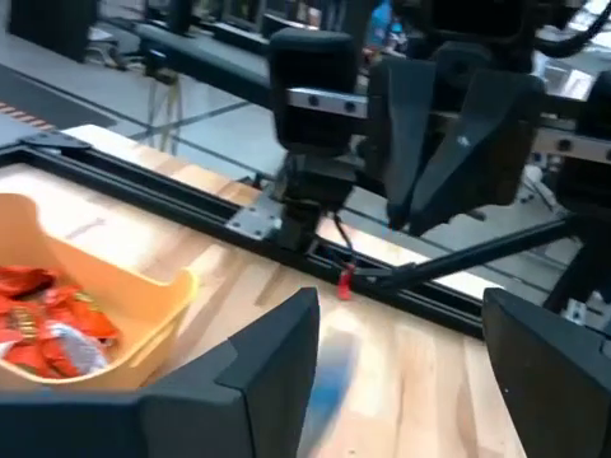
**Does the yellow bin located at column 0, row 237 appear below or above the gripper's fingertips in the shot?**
above

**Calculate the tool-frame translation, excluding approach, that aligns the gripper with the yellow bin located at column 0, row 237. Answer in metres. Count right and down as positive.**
-0.324, 0.068

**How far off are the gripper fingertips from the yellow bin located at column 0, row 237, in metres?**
0.403

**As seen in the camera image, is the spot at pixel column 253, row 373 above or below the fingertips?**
below

